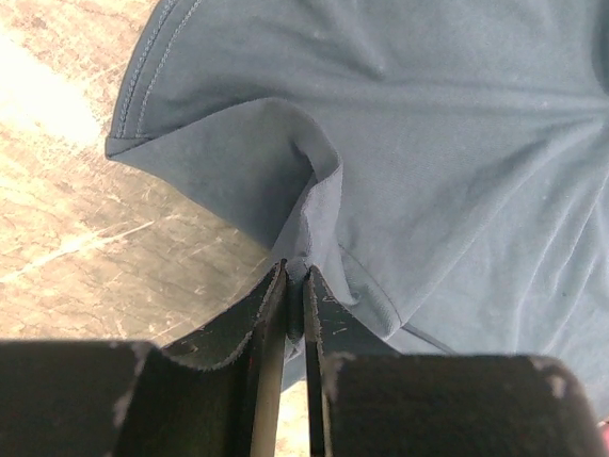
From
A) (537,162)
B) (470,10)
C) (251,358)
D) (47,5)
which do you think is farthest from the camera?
(537,162)

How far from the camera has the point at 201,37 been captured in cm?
17.8

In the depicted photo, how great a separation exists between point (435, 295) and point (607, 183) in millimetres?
151

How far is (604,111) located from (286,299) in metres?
0.271

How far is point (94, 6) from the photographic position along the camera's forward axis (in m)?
0.163

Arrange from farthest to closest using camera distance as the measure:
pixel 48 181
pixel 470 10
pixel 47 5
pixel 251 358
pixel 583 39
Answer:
pixel 583 39, pixel 470 10, pixel 48 181, pixel 47 5, pixel 251 358

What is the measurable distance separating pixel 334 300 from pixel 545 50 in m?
0.216

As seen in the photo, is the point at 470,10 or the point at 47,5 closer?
the point at 47,5

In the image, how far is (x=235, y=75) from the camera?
18.9cm

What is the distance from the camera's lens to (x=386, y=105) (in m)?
0.218

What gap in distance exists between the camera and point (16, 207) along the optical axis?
187mm

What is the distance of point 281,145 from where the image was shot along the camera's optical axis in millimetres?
205

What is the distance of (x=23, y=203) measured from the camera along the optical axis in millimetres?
188

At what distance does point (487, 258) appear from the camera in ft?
0.960

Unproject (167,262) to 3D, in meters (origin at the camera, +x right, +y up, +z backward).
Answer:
(-0.072, -0.018, -0.221)

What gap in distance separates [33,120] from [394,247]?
196 mm

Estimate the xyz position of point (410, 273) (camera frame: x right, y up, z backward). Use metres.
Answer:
(0.066, -0.028, -0.260)

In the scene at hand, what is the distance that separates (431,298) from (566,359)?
0.198 meters

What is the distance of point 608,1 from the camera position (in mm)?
229

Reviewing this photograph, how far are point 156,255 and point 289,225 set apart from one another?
0.072 metres

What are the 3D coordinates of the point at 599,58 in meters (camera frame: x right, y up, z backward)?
(0.178, 0.103, -0.245)

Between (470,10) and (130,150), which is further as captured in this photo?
(470,10)

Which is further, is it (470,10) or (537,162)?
(537,162)
